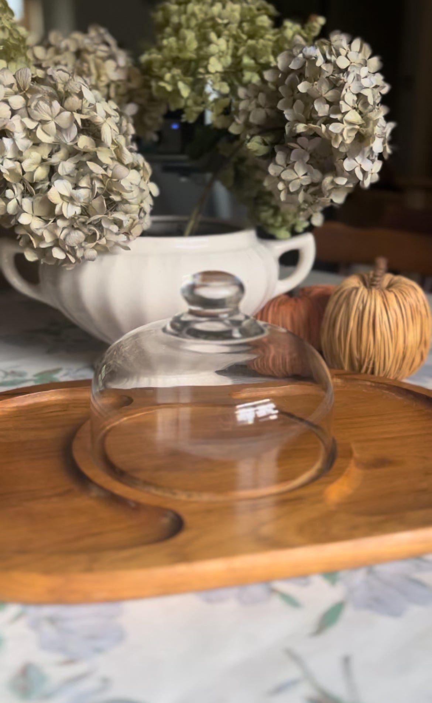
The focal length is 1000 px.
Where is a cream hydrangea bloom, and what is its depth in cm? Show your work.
Location: (316, 123)
Edges: (287, 233), (338, 32)
Apparent span = √((338 - 287)² + (233 - 32)²) = 207 px
Actual span ≈ 14.1 cm
Depth = focal length · actual span / apparent span = 1000 · 14.1 / 207 = 68.1 cm
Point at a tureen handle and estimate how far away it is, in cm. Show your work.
Location: (301, 263)
Edges: (280, 294), (302, 234)
Apparent span = √((302 - 280)² + (294 - 234)²) = 64 px
Actual span ≈ 5.2 cm
Depth = focal length · actual span / apparent span = 1000 · 5.2 / 64 = 81.2 cm
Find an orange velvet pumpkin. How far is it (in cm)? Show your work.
Location: (299, 312)
Edges: (256, 318), (325, 308)
Apparent span = √((325 - 256)² + (318 - 308)²) = 70 px
Actual span ≈ 5.7 cm
Depth = focal length · actual span / apparent span = 1000 · 5.7 / 70 = 81.4 cm
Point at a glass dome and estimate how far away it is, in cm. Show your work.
Location: (213, 402)
Edges: (93, 396), (331, 408)
Apparent span = √((331 - 93)² + (408 - 396)²) = 238 px
Actual span ≈ 14.5 cm
Depth = focal length · actual span / apparent span = 1000 · 14.5 / 238 = 60.9 cm
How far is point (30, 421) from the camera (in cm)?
64.5
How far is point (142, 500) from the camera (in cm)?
54.4
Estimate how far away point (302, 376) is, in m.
0.633
